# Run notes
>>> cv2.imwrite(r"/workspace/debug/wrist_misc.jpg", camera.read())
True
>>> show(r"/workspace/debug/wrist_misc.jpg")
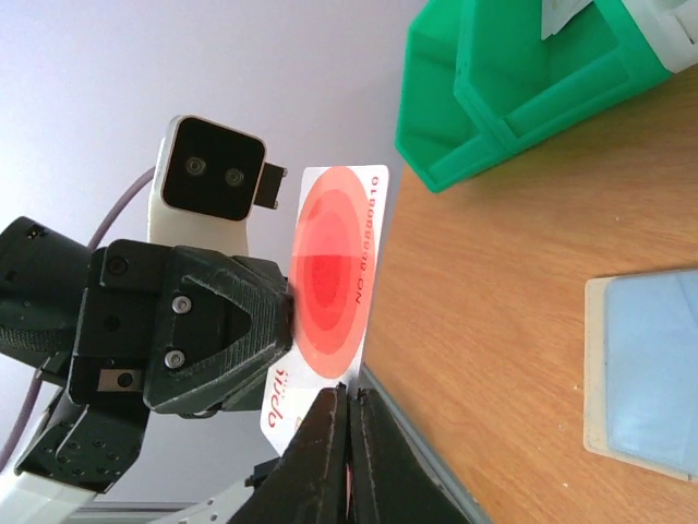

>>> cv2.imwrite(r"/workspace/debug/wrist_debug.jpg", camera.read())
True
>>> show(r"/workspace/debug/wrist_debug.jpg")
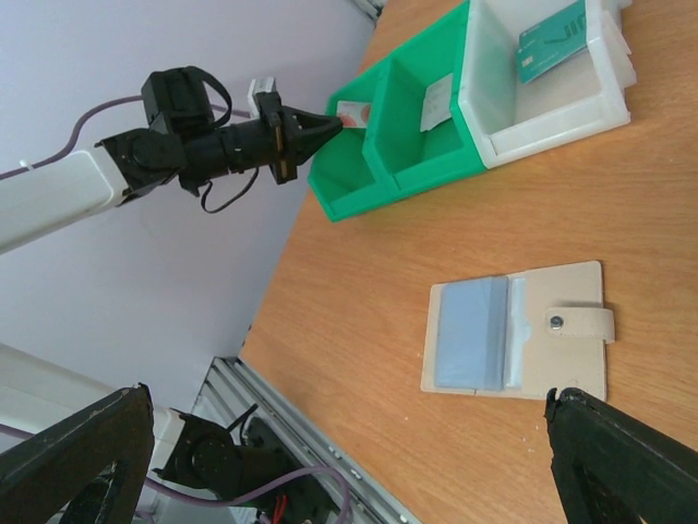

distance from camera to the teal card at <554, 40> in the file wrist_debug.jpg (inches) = 15.9
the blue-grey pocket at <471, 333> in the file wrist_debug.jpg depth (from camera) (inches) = 14.6
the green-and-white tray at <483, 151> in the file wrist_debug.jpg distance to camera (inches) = 15.5
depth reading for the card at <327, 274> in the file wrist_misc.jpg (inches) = 4.5
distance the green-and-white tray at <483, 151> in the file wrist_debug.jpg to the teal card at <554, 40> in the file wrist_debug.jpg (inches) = 5.2
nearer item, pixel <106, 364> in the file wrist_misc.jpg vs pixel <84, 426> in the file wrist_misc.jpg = pixel <106, 364> in the file wrist_misc.jpg
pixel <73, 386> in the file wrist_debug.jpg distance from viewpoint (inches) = 14.9
